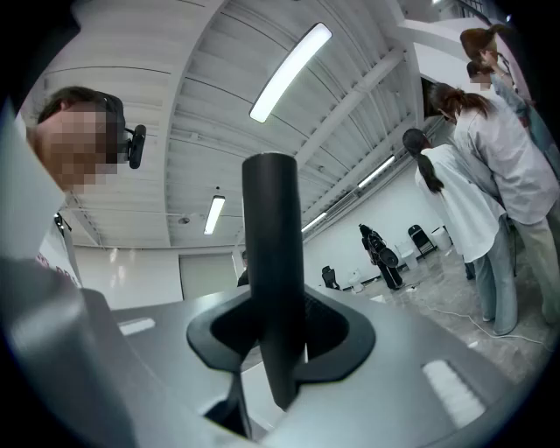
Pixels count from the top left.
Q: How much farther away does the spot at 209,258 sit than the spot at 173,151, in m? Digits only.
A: 2.11
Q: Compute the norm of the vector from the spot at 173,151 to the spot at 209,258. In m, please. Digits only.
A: 2.95
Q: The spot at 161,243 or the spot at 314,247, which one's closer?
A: spot at 161,243
